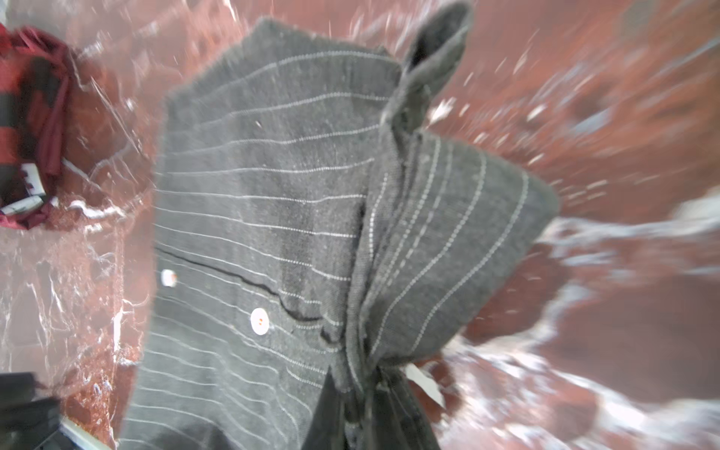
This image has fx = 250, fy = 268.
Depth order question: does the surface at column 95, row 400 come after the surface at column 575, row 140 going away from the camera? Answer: yes
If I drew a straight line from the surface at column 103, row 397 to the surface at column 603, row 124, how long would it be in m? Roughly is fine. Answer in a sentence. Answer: The surface at column 103, row 397 and the surface at column 603, row 124 sit about 0.47 meters from each other.
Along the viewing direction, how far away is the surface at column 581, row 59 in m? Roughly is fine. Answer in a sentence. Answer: Along the camera's viewing axis, the surface at column 581, row 59 is 0.14 meters out.
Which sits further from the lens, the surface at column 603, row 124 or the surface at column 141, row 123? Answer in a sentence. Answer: Given the surface at column 141, row 123 and the surface at column 603, row 124, the farther one from the lens is the surface at column 141, row 123.
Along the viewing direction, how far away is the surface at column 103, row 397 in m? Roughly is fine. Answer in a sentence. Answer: The estimated depth of the surface at column 103, row 397 from the camera is 0.27 meters.
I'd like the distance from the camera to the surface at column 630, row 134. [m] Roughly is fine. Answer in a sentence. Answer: The surface at column 630, row 134 lies at roughly 0.13 meters from the camera.
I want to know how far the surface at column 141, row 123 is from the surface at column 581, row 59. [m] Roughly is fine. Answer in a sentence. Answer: As the crow flies, the surface at column 141, row 123 to the surface at column 581, row 59 is 0.37 meters.
